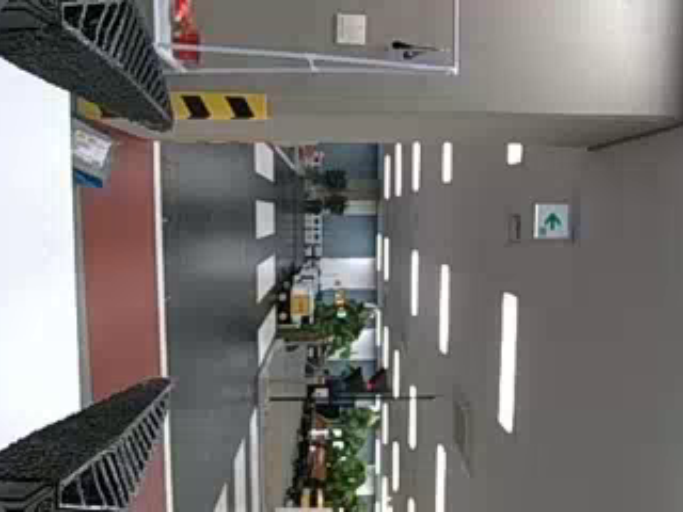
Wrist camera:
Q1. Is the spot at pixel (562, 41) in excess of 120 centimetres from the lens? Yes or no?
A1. Yes

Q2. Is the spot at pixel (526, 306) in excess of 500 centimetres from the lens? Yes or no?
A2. No

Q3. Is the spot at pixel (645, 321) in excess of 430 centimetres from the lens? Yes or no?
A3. No

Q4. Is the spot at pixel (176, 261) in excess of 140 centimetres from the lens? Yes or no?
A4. Yes

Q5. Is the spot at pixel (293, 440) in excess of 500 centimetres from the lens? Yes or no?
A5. Yes

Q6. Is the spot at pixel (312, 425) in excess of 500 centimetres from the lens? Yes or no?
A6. Yes

